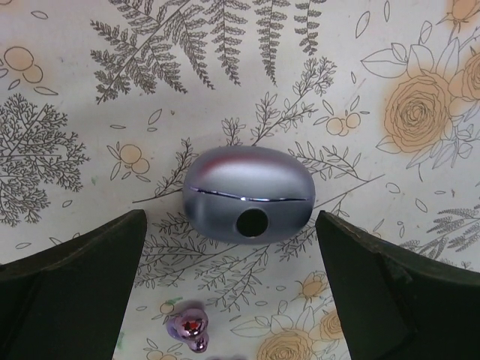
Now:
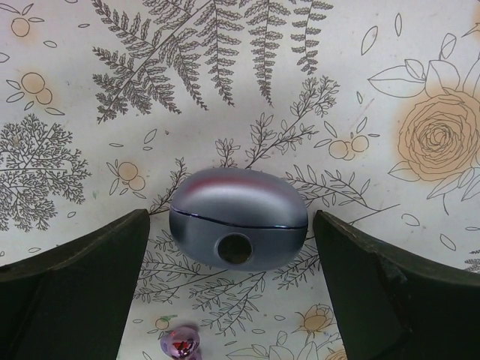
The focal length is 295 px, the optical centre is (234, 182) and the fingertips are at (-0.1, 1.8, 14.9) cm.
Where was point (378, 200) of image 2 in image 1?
[367, 172]
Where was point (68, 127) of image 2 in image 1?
[62, 108]
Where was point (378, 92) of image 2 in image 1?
[369, 73]
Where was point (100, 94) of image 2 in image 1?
[100, 72]
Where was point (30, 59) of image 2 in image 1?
[15, 31]
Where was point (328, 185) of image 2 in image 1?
[325, 160]
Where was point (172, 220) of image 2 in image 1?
[188, 199]
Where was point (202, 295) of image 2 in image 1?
[208, 274]
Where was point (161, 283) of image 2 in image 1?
[166, 267]
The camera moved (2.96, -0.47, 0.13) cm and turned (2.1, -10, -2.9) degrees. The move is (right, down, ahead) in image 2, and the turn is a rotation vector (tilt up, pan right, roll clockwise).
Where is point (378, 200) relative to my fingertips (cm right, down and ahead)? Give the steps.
Same point in image 1: (367, 172)
Lens distortion: small
Without the rotation = (367, 172) rotated by (-2.1, 10, 2.9) degrees = (435, 191)
Disparity in x = 435 - 378 = 57 px
Pixels from centre = 435 - 234 = 201 px
Depth = (focal length * move right - pixels from centre * move ahead) / disparity = (295 * 2.96 - 201 * 0.13) / 57 = (873.2 - 26.13) / 57 = 847.07 / 57 = 14.9 cm
Right of the camera = (x - centre x) * depth / focal length = (378 - 234) * 14.9 / 295 = 7.3 cm
Down from the camera = (y - centre y) * depth / focal length = (200 - 182) * 14.9 / 295 = 0.9 cm
Offset = (right, down, depth) - fingertips = (7.3, 0.9, 14.9) - (-0.1, 1.8, 14.9) = (7.4, -0.9, 0.0) cm
If I closed now, would that point be between the fingertips? no
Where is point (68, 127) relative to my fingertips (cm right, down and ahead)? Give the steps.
Same point in image 1: (62, 108)
Lens distortion: small
Without the rotation = (62, 108) rotated by (-2.1, 10, 2.9) degrees = (130, 118)
Disparity in x = 130 - 68 = 62 px
Pixels from centre = 130 - 234 = -104 px
Depth = (focal length * move right - pixels from centre * move ahead) / disparity = (295 * 2.96 - (-104) * 0.13) / 62 = (873.2 - (-13.52)) / 62 = 886.72 / 62 = 14.3 cm
Right of the camera = (x - centre x) * depth / focal length = (68 - 234) * 14.3 / 295 = -8.0 cm
Down from the camera = (y - centre y) * depth / focal length = (127 - 182) * 14.3 / 295 = -2.7 cm
Offset = (right, down, depth) - fingertips = (-8.0, -2.7, 14.3) - (-0.1, 1.8, 14.9) = (-7.9, -4.5, -0.6) cm
If I closed now, would that point be between the fingertips? no
